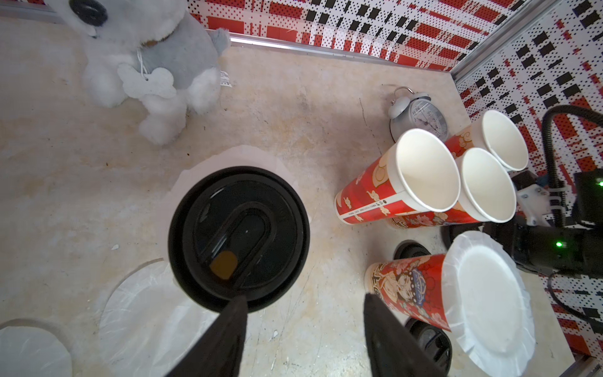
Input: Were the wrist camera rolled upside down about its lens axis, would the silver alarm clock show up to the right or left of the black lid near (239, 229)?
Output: left
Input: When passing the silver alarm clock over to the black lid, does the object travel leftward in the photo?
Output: yes
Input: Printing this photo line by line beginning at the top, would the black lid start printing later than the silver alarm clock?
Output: yes
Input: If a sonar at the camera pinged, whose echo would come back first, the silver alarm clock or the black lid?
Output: the black lid
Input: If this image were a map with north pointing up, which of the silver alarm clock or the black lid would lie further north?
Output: the silver alarm clock
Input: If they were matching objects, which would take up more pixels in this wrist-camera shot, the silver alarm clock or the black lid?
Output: the black lid
